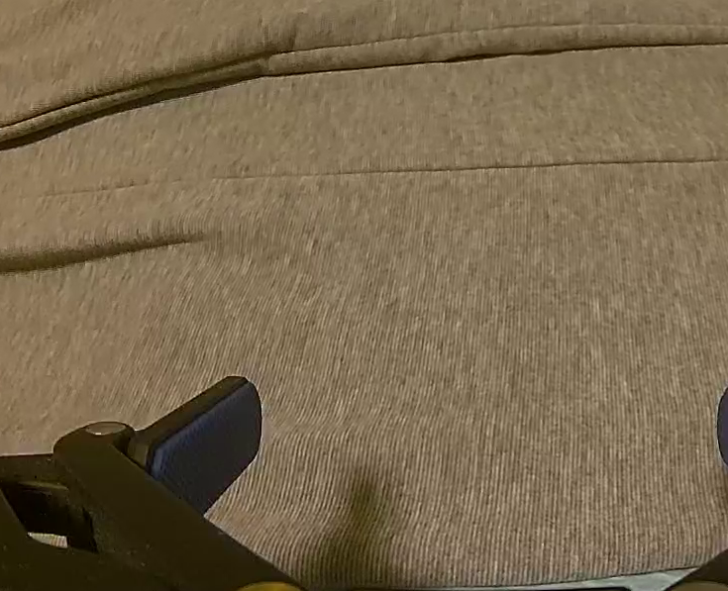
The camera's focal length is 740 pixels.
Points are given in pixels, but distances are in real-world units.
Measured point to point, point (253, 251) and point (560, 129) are 5.3 inches apart.
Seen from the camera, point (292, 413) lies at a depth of 9.2 inches.
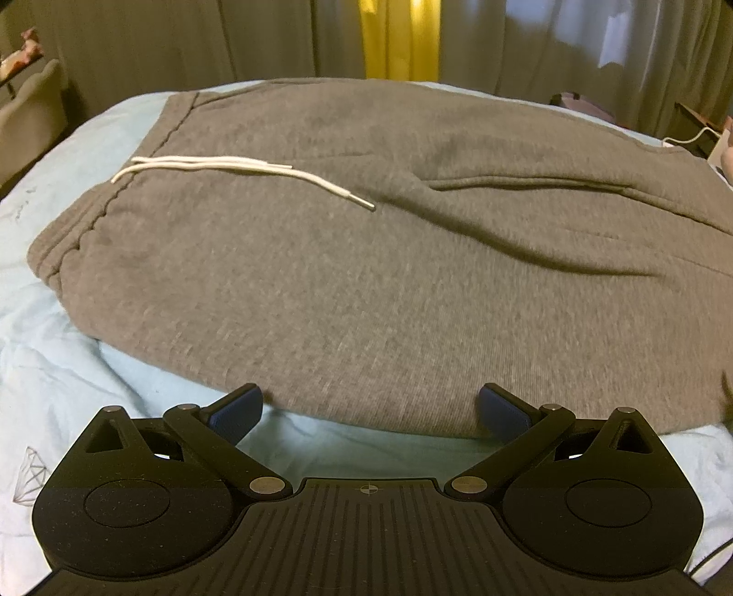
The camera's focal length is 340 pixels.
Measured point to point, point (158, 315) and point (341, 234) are 4.9 inches apart.
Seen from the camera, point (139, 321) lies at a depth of 6.8 inches.
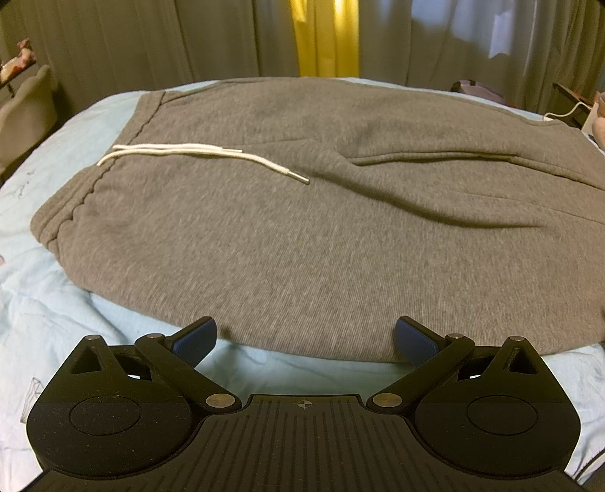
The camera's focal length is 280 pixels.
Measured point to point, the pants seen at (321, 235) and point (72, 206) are 10.8 inches apart.
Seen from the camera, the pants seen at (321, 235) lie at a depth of 8.2 inches.
